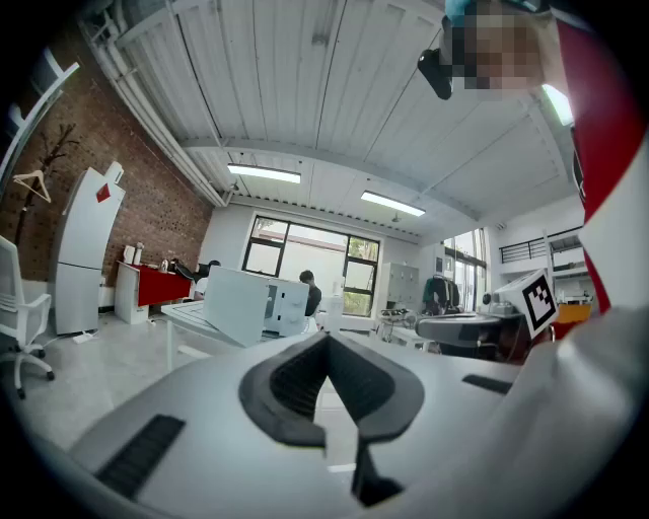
Calculate the distance from the spot at pixel (385, 305) to the spot at pixel (439, 204).
A) 12.26 m B) 4.00 m C) 2.28 m D) 7.00 m
-> C) 2.28 m
At what distance from the camera does the spot at pixel (385, 305) appear?
A) 5.74 m B) 3.18 m
-> B) 3.18 m
Which of the spot at pixel (386, 217) and the spot at pixel (303, 188) is the camera farther from?
A) the spot at pixel (303, 188) B) the spot at pixel (386, 217)
-> B) the spot at pixel (386, 217)
The spot at pixel (232, 213) and the spot at pixel (448, 187): distance?
A) 4.39 m B) 8.61 m C) 2.24 m
-> A) 4.39 m
Depth-wise, which is further back, the spot at pixel (362, 307) or the spot at pixel (448, 187)?
A) the spot at pixel (448, 187) B) the spot at pixel (362, 307)
-> B) the spot at pixel (362, 307)
